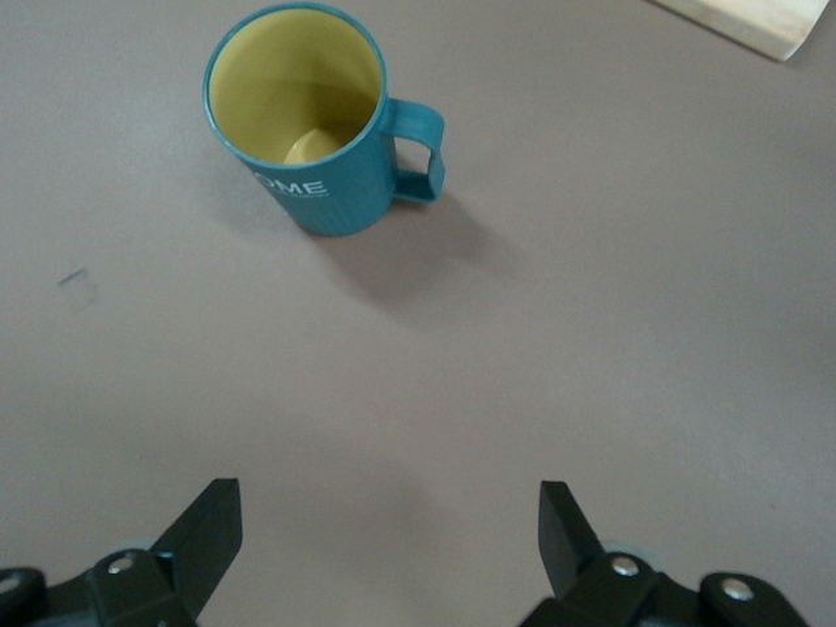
Is the bamboo cutting board at [773, 26]'s pixel x-coordinate less than half the image width?
no
From the camera's perspective, should a hand pushing the cup at [297, 101] sideways away from the gripper start on its right or left side?
right
If I crop the image to keep only what lies left of the gripper, will the cup at [297, 101] still be in the crop?
yes
